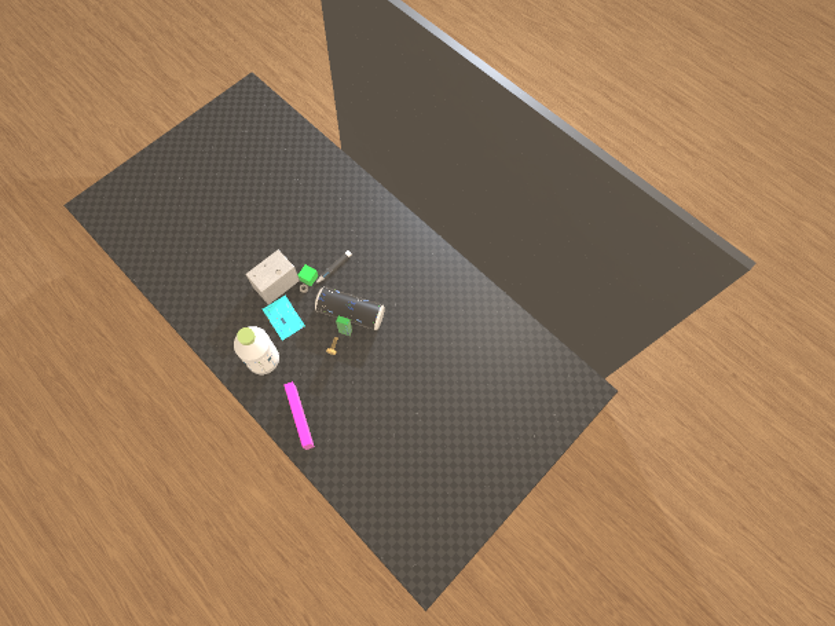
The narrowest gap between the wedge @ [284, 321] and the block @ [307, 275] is 47 millimetres.
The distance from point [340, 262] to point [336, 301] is 114 millimetres.
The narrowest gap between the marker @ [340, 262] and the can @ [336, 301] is 29 millimetres.
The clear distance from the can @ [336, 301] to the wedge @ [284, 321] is 38 millimetres.
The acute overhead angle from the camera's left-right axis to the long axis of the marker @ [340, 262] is 47 degrees.
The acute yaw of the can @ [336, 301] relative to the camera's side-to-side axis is 18 degrees.
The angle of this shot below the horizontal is 70 degrees.
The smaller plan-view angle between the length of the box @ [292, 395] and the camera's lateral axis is 69 degrees.
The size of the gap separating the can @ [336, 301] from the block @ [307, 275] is 33 millimetres.
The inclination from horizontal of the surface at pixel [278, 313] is 11 degrees.
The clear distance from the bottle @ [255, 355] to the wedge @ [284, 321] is 20 millimetres.
